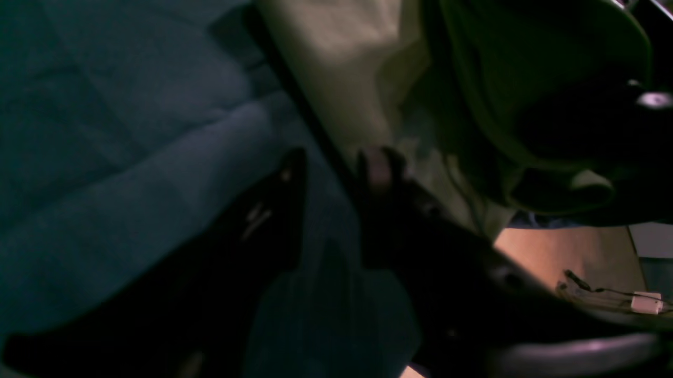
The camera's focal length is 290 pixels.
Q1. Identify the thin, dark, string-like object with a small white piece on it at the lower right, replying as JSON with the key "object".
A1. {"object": "cable"}

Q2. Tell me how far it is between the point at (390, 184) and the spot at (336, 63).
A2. Approx. 7.6 centimetres.

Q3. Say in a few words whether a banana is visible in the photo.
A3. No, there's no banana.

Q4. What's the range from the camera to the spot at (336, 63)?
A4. Approx. 13.6 centimetres.

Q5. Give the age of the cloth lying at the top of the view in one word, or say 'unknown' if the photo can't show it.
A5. Unknown

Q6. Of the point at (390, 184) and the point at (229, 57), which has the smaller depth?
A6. The point at (390, 184).

